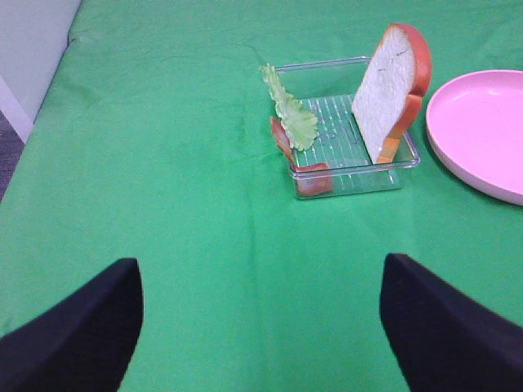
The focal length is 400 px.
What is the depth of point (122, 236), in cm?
42.7
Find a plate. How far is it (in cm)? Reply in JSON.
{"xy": [475, 112], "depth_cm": 51.0}
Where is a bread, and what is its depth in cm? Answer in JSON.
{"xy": [391, 91], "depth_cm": 42.7}
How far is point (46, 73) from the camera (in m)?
0.606
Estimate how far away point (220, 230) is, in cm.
42.6
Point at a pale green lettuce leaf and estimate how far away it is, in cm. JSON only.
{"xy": [298, 122], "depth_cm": 51.6}
